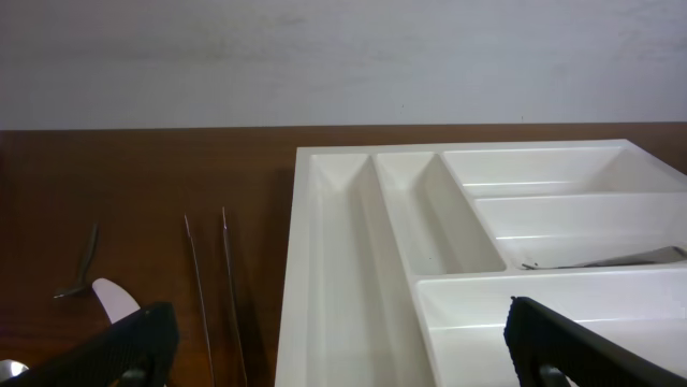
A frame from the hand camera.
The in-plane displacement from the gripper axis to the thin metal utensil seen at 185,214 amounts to 18.3 cm left and 12.4 cm down.
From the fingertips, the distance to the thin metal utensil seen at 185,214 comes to 35.4 cm.
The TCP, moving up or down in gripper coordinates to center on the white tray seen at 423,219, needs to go 12.3 cm down.
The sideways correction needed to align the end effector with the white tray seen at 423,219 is 8.7 cm right.
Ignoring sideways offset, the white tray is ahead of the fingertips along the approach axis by 26.4 cm.
